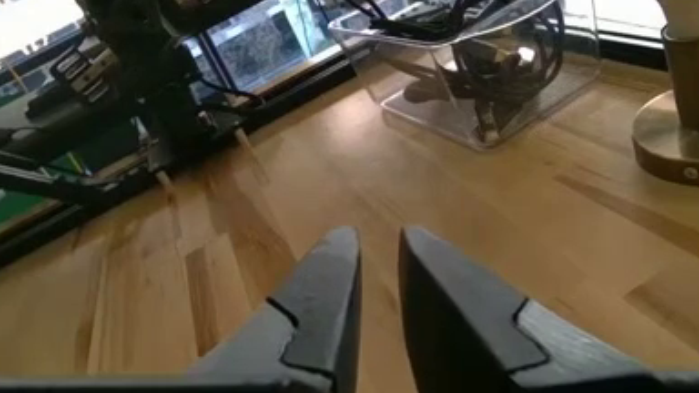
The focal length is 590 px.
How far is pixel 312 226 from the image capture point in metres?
0.48

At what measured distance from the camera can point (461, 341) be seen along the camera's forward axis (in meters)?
0.07

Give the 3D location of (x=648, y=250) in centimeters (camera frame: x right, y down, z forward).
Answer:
(15.8, 2.8, 31.9)

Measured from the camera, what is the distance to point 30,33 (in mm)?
3109

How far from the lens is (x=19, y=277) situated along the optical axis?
0.66m

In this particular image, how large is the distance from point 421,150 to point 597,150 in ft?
0.49

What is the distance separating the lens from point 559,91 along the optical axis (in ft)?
1.56

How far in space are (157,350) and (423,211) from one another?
216mm

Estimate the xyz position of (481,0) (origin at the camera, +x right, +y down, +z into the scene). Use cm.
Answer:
(11.8, -17.6, 52.0)

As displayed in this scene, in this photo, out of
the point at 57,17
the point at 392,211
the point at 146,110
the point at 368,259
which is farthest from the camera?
the point at 57,17

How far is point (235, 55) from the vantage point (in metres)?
3.20

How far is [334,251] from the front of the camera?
0.305 ft

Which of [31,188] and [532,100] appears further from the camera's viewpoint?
[31,188]

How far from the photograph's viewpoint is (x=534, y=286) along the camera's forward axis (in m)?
0.33

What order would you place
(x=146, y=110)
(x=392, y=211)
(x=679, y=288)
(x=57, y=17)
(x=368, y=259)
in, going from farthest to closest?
1. (x=57, y=17)
2. (x=146, y=110)
3. (x=392, y=211)
4. (x=368, y=259)
5. (x=679, y=288)

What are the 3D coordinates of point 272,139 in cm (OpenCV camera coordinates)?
(-9.2, -6.9, 69.2)

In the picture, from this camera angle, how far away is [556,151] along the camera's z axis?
43.0 centimetres

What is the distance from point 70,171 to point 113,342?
35.2 centimetres

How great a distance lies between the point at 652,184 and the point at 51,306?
51.7cm

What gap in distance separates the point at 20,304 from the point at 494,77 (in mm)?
506

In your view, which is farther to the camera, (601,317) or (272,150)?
(272,150)

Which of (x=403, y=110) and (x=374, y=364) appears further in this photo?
(x=403, y=110)

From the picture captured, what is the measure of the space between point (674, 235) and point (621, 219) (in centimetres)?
3.1
